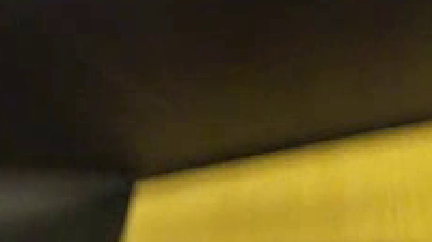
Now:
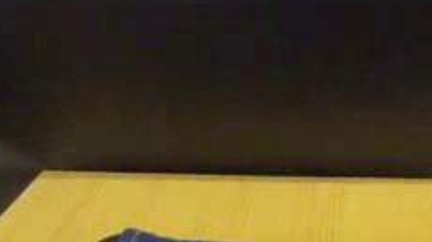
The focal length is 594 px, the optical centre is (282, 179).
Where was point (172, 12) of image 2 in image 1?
out of view
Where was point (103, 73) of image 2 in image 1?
[208, 33]
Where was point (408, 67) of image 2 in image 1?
out of view
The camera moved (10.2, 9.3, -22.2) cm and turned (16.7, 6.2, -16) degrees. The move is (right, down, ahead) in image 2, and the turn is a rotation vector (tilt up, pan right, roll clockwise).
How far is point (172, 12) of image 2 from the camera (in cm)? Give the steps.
Same point in image 1: out of view, so can't triangulate
Estimated depth ≈ 42.4 cm
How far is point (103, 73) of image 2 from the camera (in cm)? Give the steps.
Same point in image 1: (208, 33)
Lens distortion: too large to triangulate
Estimated depth ≈ 47.7 cm
